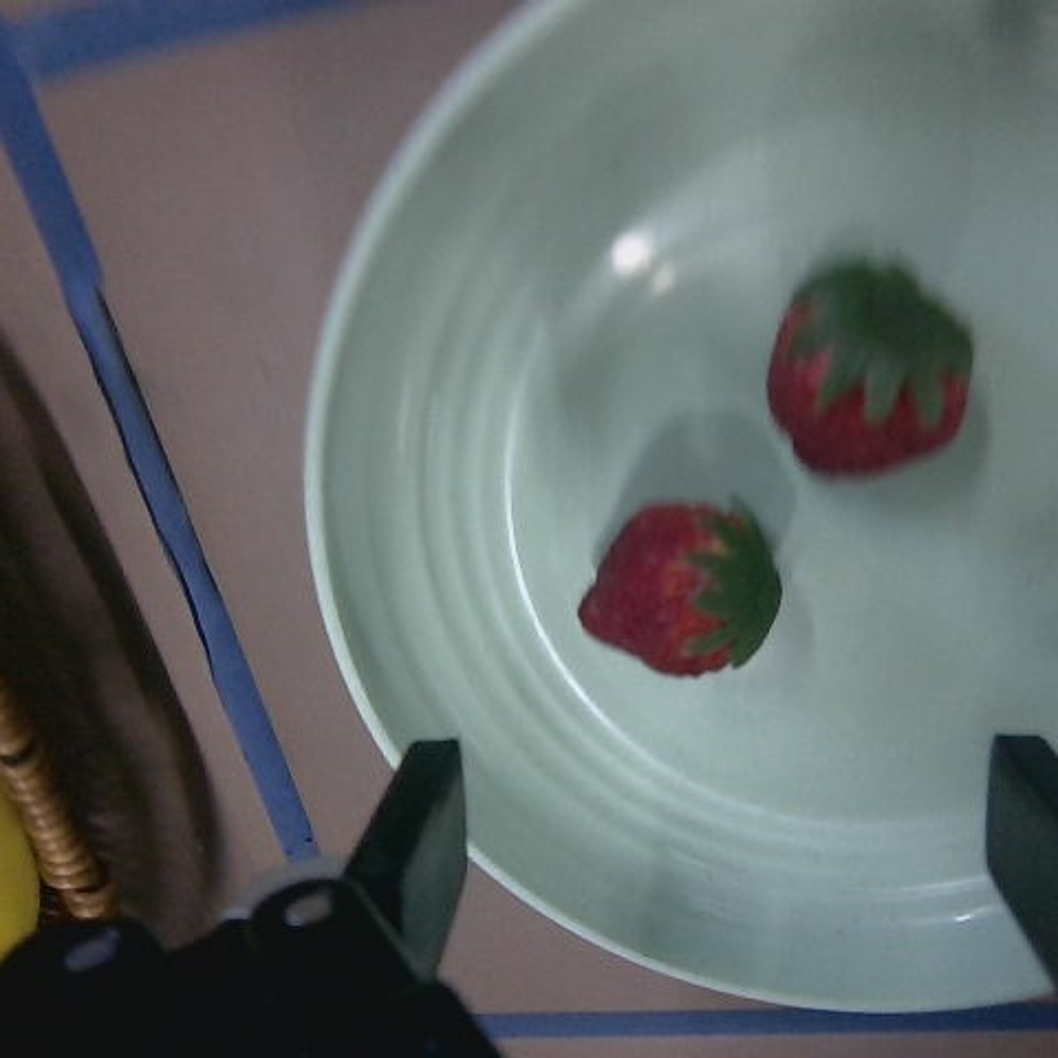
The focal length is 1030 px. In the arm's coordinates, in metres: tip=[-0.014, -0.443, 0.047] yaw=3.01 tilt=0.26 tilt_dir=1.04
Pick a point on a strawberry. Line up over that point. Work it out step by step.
Strawberry: pixel (686, 594)
Spot straight below the gripper: (736, 660)
Error right in the picture: about -0.009 m
Error up in the picture: about 0.015 m
Picture right, in the arm's axes = (cos(yaw), sin(yaw)) = (cos(3.01), sin(3.01)) = (-0.991, 0.131)
Picture up, in the arm's axes = (-sin(yaw), cos(yaw)) = (-0.131, -0.991)
Move = error right * picture right + error up * picture up = -0.009 * (-0.991, 0.131) + 0.015 * (-0.131, -0.991) = (0.007, -0.016) m
New position = tip + move = (-0.014, -0.443) + (0.007, -0.016) = (-0.007, -0.459) m
Distance to move = sqrt(0.007^2 + (-0.016)^2) = 0.017 m
Lined up already (within 0.02 m)? 0.017 < 0.02, so yes
